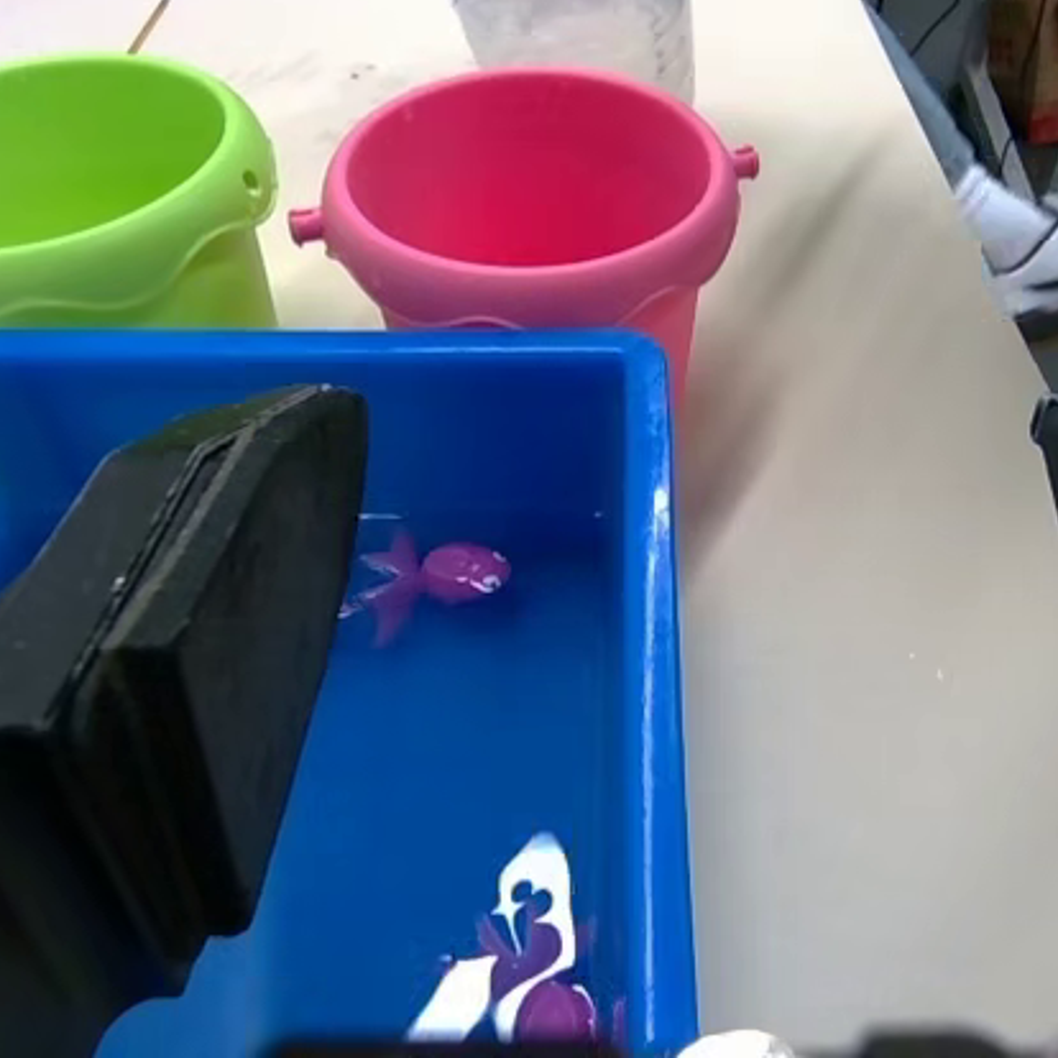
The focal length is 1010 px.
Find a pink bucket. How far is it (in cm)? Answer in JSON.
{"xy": [520, 200], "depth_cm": 34.3}
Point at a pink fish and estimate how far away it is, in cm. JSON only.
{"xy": [458, 573], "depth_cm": 27.6}
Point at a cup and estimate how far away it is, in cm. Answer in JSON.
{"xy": [543, 3], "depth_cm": 36.0}
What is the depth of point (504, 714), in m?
0.254
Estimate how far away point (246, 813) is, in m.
0.070
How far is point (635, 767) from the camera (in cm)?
18.0
